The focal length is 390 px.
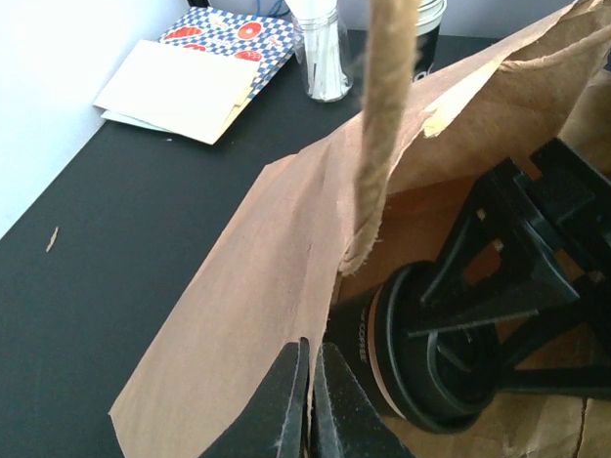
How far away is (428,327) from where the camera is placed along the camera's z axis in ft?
0.570

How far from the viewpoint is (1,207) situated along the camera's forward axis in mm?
572

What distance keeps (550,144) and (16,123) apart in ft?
2.218

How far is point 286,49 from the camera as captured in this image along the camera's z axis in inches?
24.69

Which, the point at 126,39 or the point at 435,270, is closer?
the point at 435,270

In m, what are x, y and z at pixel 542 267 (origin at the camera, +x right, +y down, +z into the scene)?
(0.079, 0.013, 0.127)

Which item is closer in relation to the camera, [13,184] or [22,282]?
[22,282]

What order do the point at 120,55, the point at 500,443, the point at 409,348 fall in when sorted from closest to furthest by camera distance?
1. the point at 409,348
2. the point at 500,443
3. the point at 120,55

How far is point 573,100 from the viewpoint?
0.550 feet

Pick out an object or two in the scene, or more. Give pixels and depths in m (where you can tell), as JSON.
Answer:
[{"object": "twisted handle", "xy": [385, 110]}, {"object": "takeout coffee", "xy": [385, 357], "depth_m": 0.185}]

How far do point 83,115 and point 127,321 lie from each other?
1.324 feet

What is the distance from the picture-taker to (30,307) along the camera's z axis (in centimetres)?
48.2

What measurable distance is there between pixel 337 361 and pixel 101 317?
1.493ft

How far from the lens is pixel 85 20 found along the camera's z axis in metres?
0.614

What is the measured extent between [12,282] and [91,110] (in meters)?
0.315

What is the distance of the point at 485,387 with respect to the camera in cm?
19.3

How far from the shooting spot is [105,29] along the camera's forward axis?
0.646 m

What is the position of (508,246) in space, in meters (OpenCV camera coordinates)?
(0.078, 0.007, 0.147)
